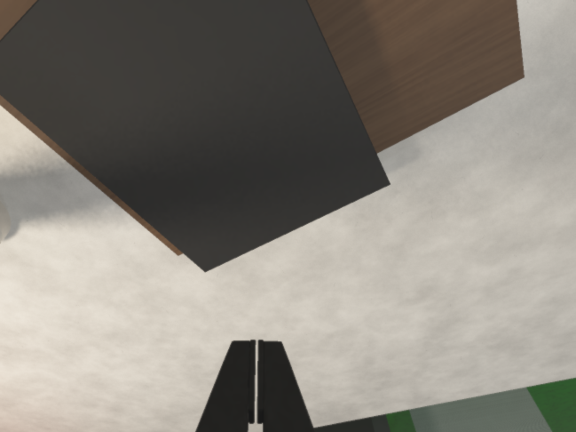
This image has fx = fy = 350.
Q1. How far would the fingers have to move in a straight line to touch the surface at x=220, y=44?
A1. 17.7 cm

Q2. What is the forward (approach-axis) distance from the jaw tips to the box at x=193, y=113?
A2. 16.2 cm

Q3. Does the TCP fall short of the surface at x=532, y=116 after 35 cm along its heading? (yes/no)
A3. no

